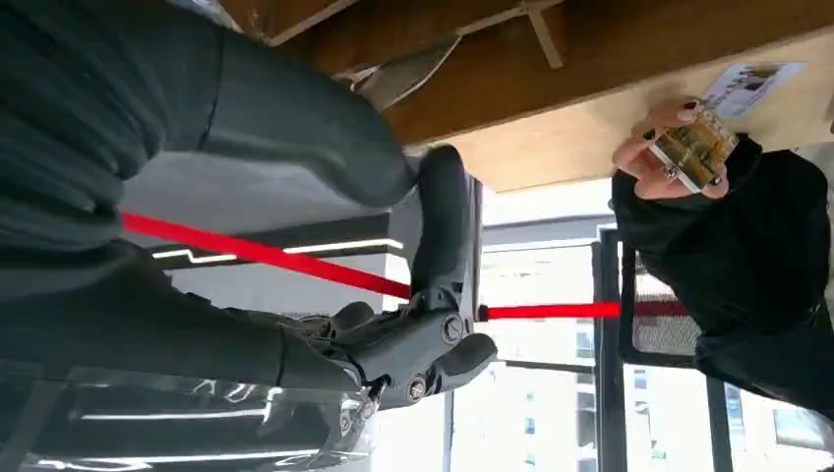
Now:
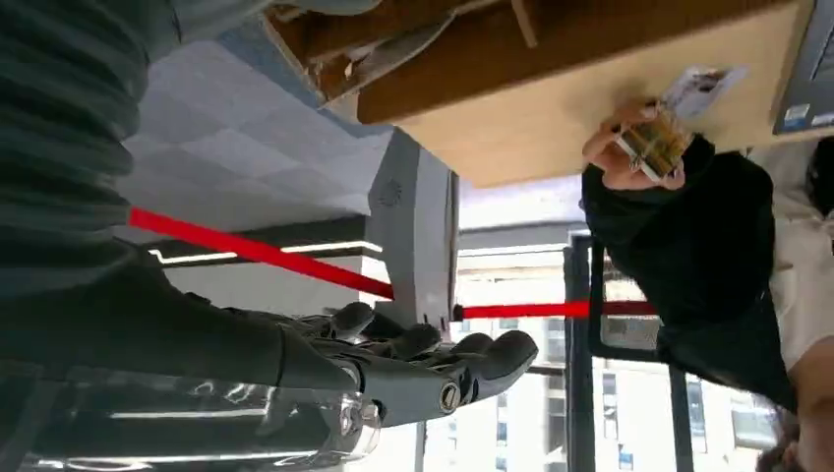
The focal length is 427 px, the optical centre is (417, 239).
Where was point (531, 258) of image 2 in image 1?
[558, 252]
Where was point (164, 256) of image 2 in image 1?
[195, 255]
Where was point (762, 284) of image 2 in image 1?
[815, 296]
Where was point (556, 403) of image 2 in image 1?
[585, 398]
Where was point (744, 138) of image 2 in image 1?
[795, 136]
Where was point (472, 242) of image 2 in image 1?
[496, 237]
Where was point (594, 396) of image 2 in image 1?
[625, 394]
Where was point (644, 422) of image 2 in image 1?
[679, 420]
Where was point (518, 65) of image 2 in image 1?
[540, 90]
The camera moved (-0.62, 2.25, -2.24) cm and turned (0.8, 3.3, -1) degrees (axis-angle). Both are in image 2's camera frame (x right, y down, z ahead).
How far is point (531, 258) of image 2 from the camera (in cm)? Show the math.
In image 1: (558, 252)
Lens distortion: small
With the camera's turn undone = (558, 252) rotated by (-0.8, -3.3, 1) degrees = (531, 260)
Shift in y = 260 − 258 = 2 px, too small to triangulate
Depth by eye ≈ 380.7 cm
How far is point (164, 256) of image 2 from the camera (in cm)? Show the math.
In image 1: (195, 255)
Lens distortion: small
With the camera's turn undone = (195, 255) rotated by (-0.8, -3.3, 1) degrees = (162, 257)
Shift in x = 162 − 164 = -2 px, too small to triangulate
Depth by eye ≈ 485.7 cm
